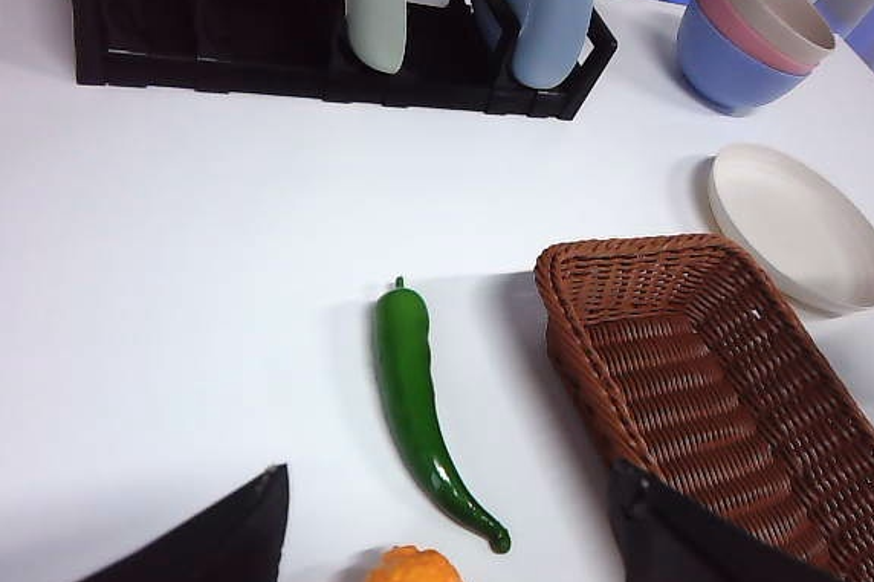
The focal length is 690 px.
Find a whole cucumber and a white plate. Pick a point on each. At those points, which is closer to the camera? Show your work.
Whole cucumber: at (420, 414), depth ≈ 37.9 cm
White plate: at (798, 228), depth ≈ 67.6 cm
Depths: 37.9 < 67.6
Answer: whole cucumber
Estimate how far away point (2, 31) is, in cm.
44.8
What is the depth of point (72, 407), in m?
0.333
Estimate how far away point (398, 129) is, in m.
0.542
